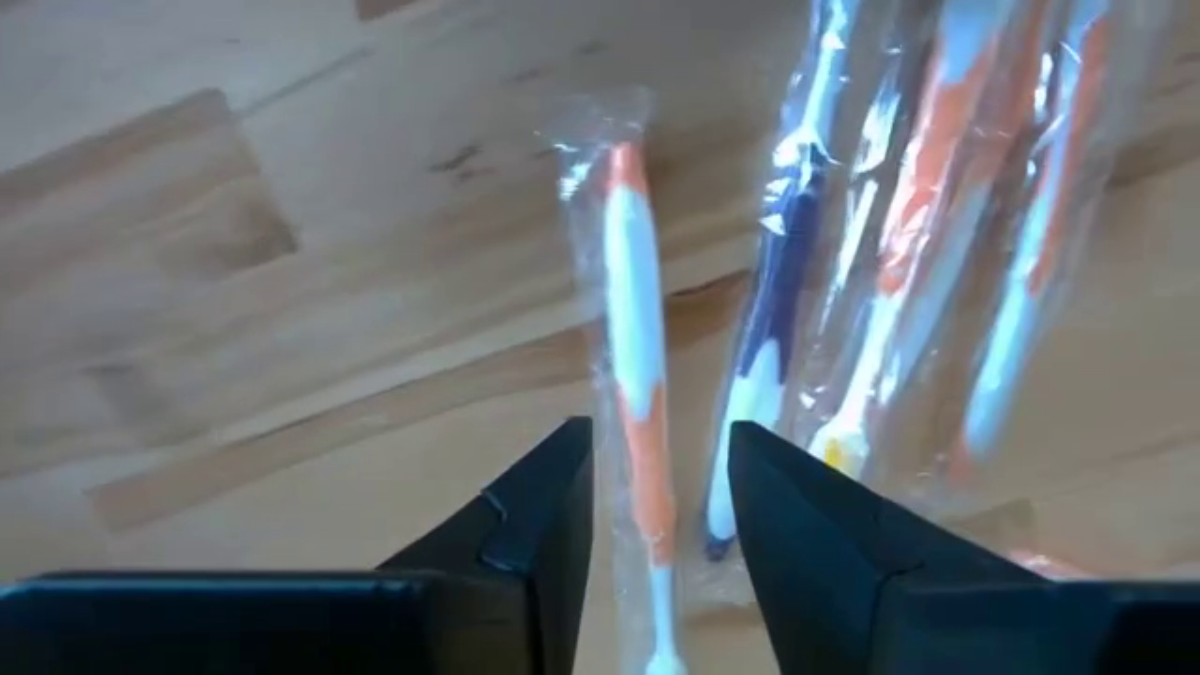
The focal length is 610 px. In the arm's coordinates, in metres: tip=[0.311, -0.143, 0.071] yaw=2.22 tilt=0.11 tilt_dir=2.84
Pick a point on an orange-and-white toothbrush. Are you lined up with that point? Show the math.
Orange-and-white toothbrush: pixel (630, 252)
Spot straight below the gripper: (623, 356)
Error right in the image ≈ 0.001 m
Error up in the image ≈ 0.028 m
Image right, in the arm's axes = (cos(yaw), sin(yaw)) = (cos(2.22), sin(2.22)) = (-0.605, 0.797)
Image up, in the arm's axes = (-sin(yaw), cos(yaw)) = (-0.797, -0.605)
Move = error right × image right + error up × image up = 0.001 × (-0.605, 0.797) + 0.028 × (-0.797, -0.605) = (-0.023, -0.016) m
New position = tip + move = (0.311, -0.143) + (-0.023, -0.016) = (0.288, -0.159) m
Distance to move = √((-0.023)² + (-0.016)²) = 0.028 m
Lined up (within 0.02 m)? 0.028 ≥ 0.02, so no
